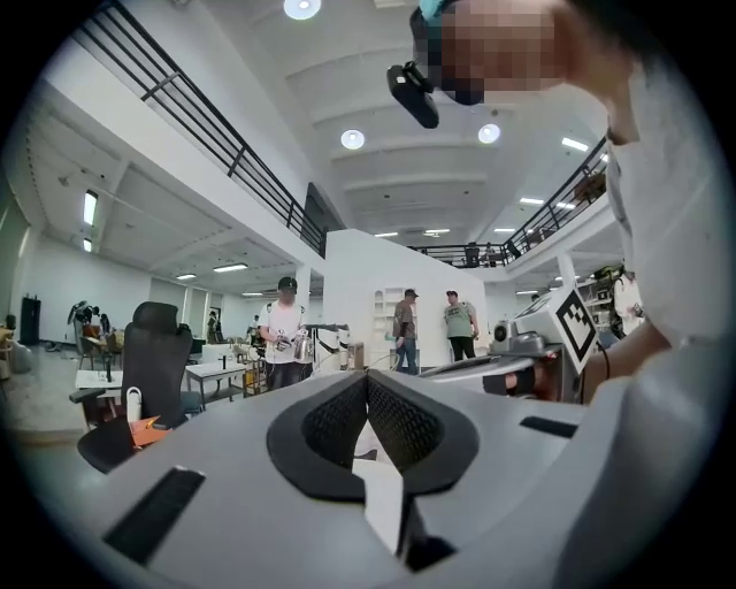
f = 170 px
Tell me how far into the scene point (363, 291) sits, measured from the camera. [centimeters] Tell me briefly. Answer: From where the picture was taken, point (363, 291) is about 405.0 cm away.
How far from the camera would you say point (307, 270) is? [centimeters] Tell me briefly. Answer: Seen from the camera, point (307, 270) lies at a depth of 366.2 cm.
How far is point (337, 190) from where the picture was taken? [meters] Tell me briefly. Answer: From the lens, point (337, 190) is about 5.273 m away.
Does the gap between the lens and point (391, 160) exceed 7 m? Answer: no
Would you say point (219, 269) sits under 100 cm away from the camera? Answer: no
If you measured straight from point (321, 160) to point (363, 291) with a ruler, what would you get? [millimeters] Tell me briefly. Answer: From point (321, 160) to point (363, 291) it is 3856 mm.
